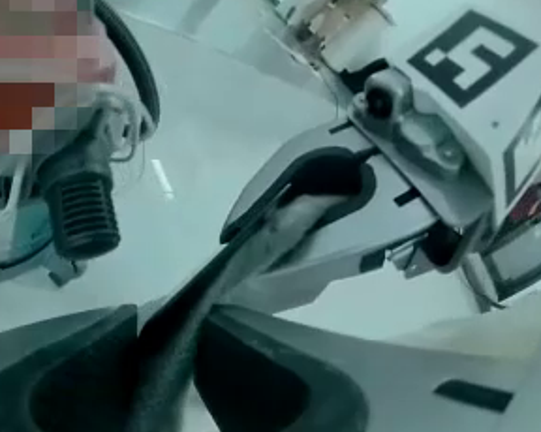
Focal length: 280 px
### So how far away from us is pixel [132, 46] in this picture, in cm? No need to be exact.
35 cm

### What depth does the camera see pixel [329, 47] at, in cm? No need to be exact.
267 cm

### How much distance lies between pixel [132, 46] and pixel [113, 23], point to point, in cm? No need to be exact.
5 cm

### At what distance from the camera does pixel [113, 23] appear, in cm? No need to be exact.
30 cm

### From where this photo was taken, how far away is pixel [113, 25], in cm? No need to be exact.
31 cm

